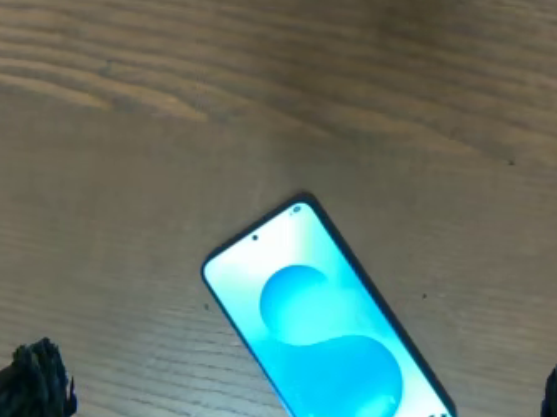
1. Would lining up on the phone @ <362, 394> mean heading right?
Yep.
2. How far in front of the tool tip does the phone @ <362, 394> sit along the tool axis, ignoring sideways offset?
149mm.
